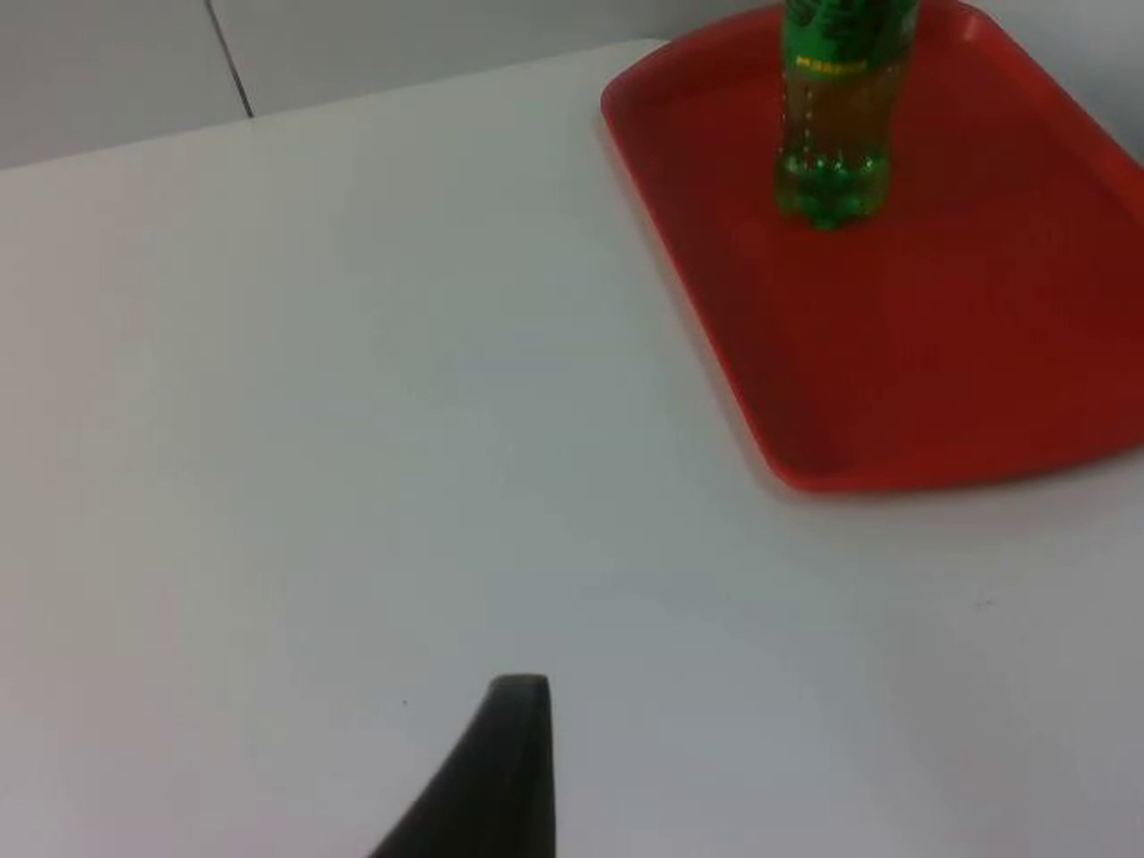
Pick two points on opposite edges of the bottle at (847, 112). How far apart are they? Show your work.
Actual span ≈ 5.3 cm
Endpoints: (783, 109), (890, 115)
Apparent span = √((890 - 783)² + (115 - 109)²) = 107 px
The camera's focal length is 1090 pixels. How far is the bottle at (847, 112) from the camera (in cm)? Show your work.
Depth = focal length · actual span / apparent span = 1090 · 5.3 / 107 = 54.0 cm
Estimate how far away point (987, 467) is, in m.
0.48
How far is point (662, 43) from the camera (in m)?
0.74
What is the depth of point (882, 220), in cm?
60.3
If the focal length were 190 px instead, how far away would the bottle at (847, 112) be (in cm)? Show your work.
Depth = focal length · actual span / apparent span = 190 · 5.3 / 107 = 9.4 cm
